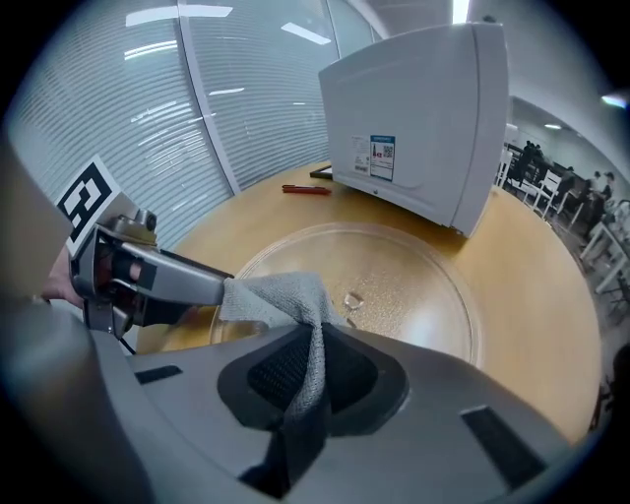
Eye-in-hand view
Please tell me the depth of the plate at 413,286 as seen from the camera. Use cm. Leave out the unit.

13.1

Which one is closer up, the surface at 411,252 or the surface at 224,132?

surface at 411,252

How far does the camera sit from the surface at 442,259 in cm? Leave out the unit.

14.2

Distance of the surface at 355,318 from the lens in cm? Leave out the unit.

12.2

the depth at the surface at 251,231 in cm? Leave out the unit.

26.5

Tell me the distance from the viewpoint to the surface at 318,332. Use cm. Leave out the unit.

9.9

